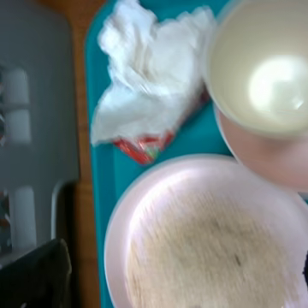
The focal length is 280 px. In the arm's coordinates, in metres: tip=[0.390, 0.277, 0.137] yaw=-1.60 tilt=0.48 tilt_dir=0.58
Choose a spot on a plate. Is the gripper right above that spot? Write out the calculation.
Plate: pixel (214, 240)
Going straight down, the gripper lands at: (233, 191)
Gap right in the picture ≈ -0.016 m
Gap up in the picture ≈ -0.041 m
Picture right, in the arm's axes = (cos(yaw), sin(yaw)) = (cos(-1.60), sin(-1.60)) = (-0.029, -1.000)
Picture up, in the arm's axes = (-sin(yaw), cos(yaw)) = (1.000, -0.029)
Move = gap right × picture right + gap up × picture up = -0.016 × (-0.029, -1.000) + (-0.041) × (1.000, -0.029) = (-0.041, 0.017) m
Target = tip + move = (0.390, 0.277) + (-0.041, 0.017) = (0.349, 0.294) m
Distance to move = √((-0.041)² + 0.017²) = 0.044 m
Lined up (within 0.02 m)? 0.044 ≥ 0.02, so no
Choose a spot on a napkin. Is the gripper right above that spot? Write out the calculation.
Napkin: pixel (150, 68)
Going straight down, the gripper lands at: (233, 191)
Gap right in the picture ≈ -0.066 m
Gap up in the picture ≈ 0.097 m
Picture right, in the arm's axes = (cos(yaw), sin(yaw)) = (cos(-1.60), sin(-1.60)) = (-0.029, -1.000)
Picture up, in the arm's axes = (-sin(yaw), cos(yaw)) = (1.000, -0.029)
Move = gap right × picture right + gap up × picture up = -0.066 × (-0.029, -1.000) + 0.097 × (1.000, -0.029) = (0.099, 0.063) m
Target = tip + move = (0.390, 0.277) + (0.099, 0.063) = (0.489, 0.340) m
Distance to move = √(0.099² + 0.063²) = 0.117 m
Lined up (within 0.02 m)? 0.117 ≥ 0.02, so no
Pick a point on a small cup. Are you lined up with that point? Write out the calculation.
Small cup: pixel (287, 63)
Going straight down, the gripper lands at: (233, 191)
Gap right in the picture ≈ 0.038 m
Gap up in the picture ≈ 0.096 m
Picture right, in the arm's axes = (cos(yaw), sin(yaw)) = (cos(-1.60), sin(-1.60)) = (-0.029, -1.000)
Picture up, in the arm's axes = (-sin(yaw), cos(yaw)) = (1.000, -0.029)
Move = gap right × picture right + gap up × picture up = 0.038 × (-0.029, -1.000) + 0.096 × (1.000, -0.029) = (0.095, -0.041) m
Target = tip + move = (0.390, 0.277) + (0.095, -0.041) = (0.485, 0.236) m
Distance to move = √(0.095² + (-0.041)²) = 0.103 m
Lined up (within 0.02 m)? 0.103 ≥ 0.02, so no
